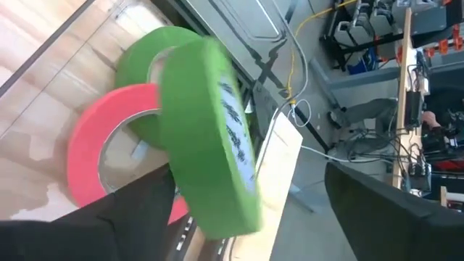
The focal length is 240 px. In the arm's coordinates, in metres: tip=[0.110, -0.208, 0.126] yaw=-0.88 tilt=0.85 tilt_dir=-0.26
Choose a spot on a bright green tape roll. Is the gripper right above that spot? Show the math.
Bright green tape roll: at (200, 167)
Going straight down, the gripper lands at: (133, 162)
Offset right in the image ≈ -0.031 m, after correcting for the viewing angle (in raw pixels, the point is right of the landing spot)
Offset up in the image ≈ 0.003 m
Image right, in the arm's axes = (cos(yaw), sin(yaw)) = (cos(-0.88), sin(-0.88)) = (0.637, -0.771)
Image up, in the arm's axes = (-sin(yaw), cos(yaw)) = (0.771, 0.637)
Move = offset right × image right + offset up × image up = -0.031 × (0.637, -0.771) + 0.003 × (0.771, 0.637) = (-0.017, 0.026) m
Target = tip + move = (0.110, -0.208) + (-0.017, 0.026) = (0.093, -0.182) m
Length of the move = √((-0.017)² + 0.026²) = 0.031 m
Lined up (within 0.02 m)? 0.031 ≥ 0.02, so no
